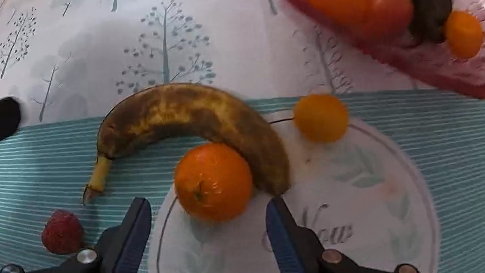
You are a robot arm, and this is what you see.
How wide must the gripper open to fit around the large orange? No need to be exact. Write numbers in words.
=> Forty-two millimetres
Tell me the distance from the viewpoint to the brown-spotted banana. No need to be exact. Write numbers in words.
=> One hundred sixty-seven millimetres
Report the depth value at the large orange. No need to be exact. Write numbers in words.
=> One hundred thirty-six millimetres
